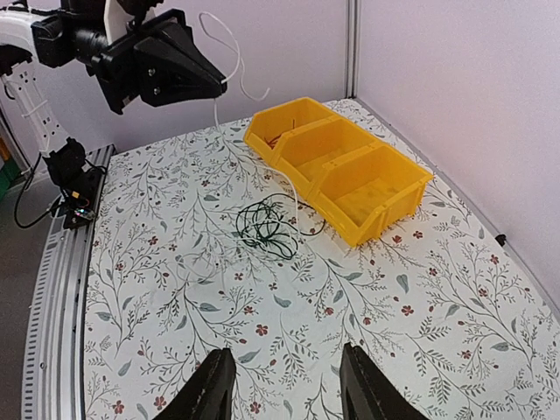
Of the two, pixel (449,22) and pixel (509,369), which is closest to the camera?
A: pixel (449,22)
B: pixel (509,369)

B

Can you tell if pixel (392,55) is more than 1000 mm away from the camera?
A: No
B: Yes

A

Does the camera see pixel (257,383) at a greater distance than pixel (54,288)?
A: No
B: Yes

A

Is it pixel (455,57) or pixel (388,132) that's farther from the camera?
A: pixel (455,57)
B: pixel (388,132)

B

